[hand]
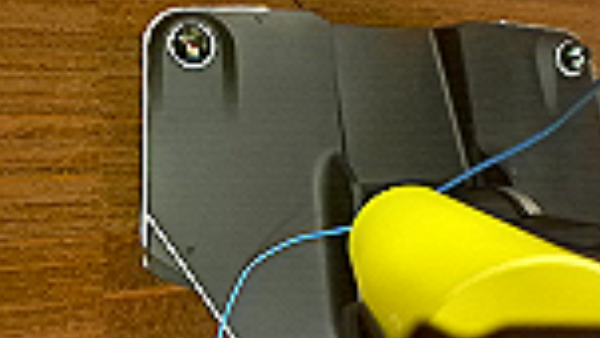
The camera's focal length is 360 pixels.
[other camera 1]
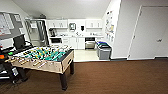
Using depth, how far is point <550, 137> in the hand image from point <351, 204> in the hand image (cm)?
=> 33.9 cm
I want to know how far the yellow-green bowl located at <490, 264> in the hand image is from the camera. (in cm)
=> 13.0 cm
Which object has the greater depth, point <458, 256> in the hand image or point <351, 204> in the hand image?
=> point <351, 204> in the hand image
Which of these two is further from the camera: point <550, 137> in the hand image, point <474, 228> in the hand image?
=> point <550, 137> in the hand image
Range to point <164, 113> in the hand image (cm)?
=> 40.6 cm
